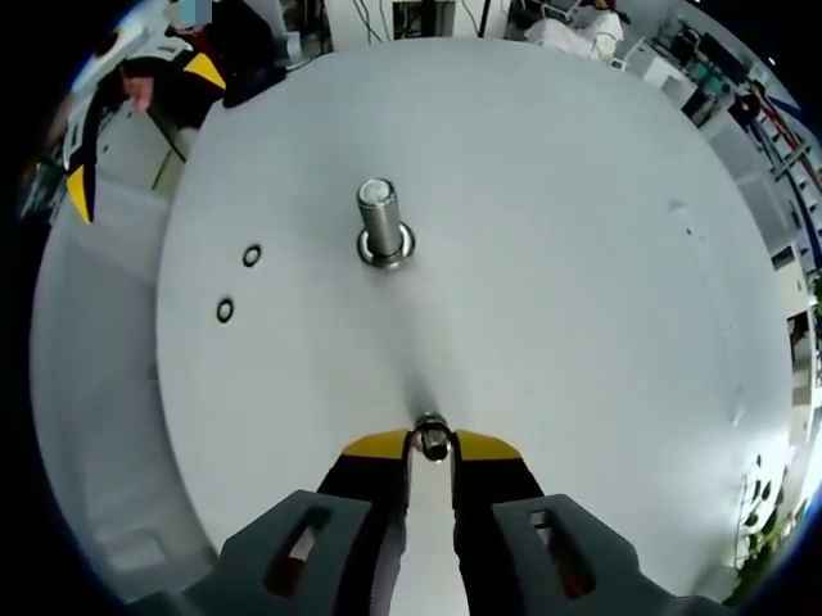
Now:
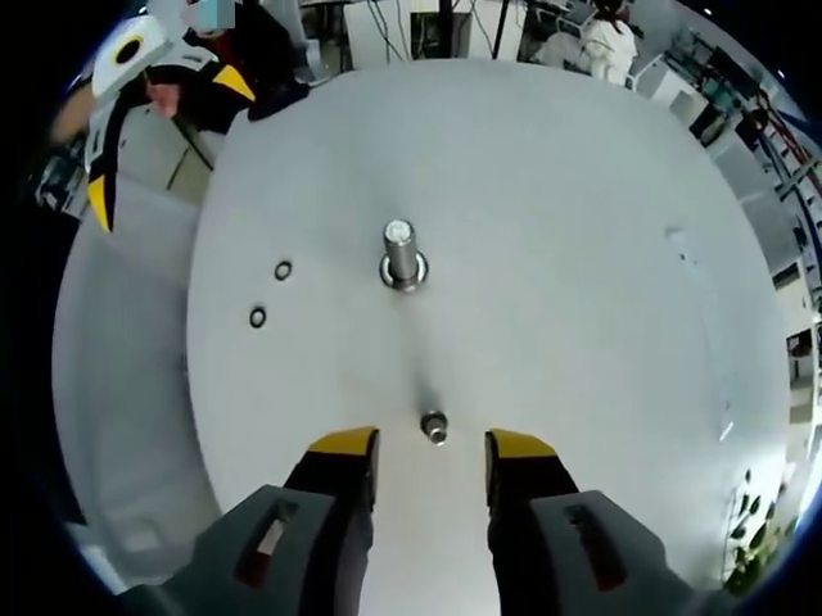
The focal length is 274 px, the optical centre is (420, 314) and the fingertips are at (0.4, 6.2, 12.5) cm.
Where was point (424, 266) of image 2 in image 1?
[409, 239]
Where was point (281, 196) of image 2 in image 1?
[253, 179]
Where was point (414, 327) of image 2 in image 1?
[399, 311]
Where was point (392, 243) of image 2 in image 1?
[368, 205]
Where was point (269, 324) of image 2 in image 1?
[237, 317]
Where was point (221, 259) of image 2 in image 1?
[190, 251]
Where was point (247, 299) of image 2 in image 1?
[214, 291]
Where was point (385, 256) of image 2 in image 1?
[364, 230]
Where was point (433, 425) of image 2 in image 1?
[428, 426]
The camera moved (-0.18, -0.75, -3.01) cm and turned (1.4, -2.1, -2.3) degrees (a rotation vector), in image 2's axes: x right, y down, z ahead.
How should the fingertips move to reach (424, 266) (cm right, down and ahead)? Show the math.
Same point in image 1: (409, 239)
Lens distortion: small
Corrected for the turn = (409, 239) rotated by (-1.4, 2.1, 2.3) degrees = (422, 246)
Parallax in y = 246 − 266 = -20 px
Pixels from centre = 246 − 314 = -68 px
Depth = (focal length × move down − pixels from centre × move ahead) / parallax = (274 × (-0.75) − (-68) × (-3.01)) / (-20) = (-205.5 − 204.68) / (-20) = -410.18 / (-20) = 20.5 cm
Right of the camera = (x − centre x) × depth / focal length = (424 − 420) × 20.5 / 274 = 0.3 cm
Down from the camera = (y − centre y) × depth / focal length = (266 − 314) × 20.5 / 274 = -3.6 cm
From the fingertips = (right, down, depth) − fingertips = (0.3, -3.6, 20.5) − (0.4, 6.2, 12.5) = (-0.1, -9.8, 8.0) cm
Between the fingers? no
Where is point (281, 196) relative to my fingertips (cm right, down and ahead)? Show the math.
Same point in image 1: (253, 179)
Lens distortion: too large to triangulate
Estimated depth ≈ 24.0 cm
Right of the camera ≈ -14.4 cm
Down from the camera ≈ -12.2 cm
From the fingertips = (right, down, depth) − fingertips = (-14.4, -12.2, 24.0) − (0.4, 6.2, 12.5) = (-14.8, -18.4, 11.5) cm
Between the fingers? no
